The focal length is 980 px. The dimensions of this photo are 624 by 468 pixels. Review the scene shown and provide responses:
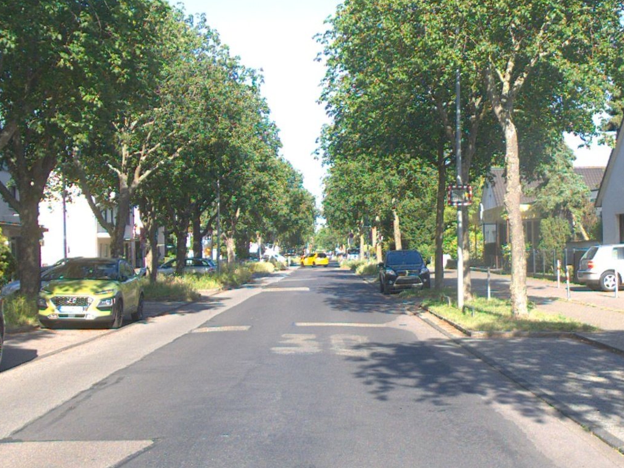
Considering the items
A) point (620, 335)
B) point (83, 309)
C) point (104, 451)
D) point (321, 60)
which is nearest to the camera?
point (104, 451)

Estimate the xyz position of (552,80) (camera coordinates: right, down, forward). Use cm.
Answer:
(505, -309, 2051)

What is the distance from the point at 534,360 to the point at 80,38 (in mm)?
9972

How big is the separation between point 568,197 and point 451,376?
3708cm

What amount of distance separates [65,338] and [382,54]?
26.8 feet

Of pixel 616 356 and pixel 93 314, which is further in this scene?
pixel 93 314

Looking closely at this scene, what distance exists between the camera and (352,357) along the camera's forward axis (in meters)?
14.6

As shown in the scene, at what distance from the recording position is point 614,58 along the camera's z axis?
60.0 feet

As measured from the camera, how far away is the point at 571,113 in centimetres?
2535

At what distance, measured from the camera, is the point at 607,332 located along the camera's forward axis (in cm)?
1693

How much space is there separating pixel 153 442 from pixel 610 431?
3936 mm

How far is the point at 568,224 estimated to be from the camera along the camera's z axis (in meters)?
51.9

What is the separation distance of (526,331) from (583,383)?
244 inches

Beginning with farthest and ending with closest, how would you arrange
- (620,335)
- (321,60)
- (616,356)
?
(321,60), (620,335), (616,356)

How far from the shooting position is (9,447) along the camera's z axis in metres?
8.33

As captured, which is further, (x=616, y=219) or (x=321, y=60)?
(x=616, y=219)

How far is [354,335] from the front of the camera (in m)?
18.4

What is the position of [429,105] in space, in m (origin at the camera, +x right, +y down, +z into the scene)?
(3.57, -3.73, 29.83)

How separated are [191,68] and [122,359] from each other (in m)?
28.1

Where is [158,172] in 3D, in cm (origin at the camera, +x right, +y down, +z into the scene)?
(-644, -246, 4199)

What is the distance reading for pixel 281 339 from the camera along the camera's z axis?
17797 mm

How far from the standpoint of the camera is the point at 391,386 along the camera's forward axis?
11.7 meters

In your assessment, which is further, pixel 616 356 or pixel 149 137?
pixel 149 137
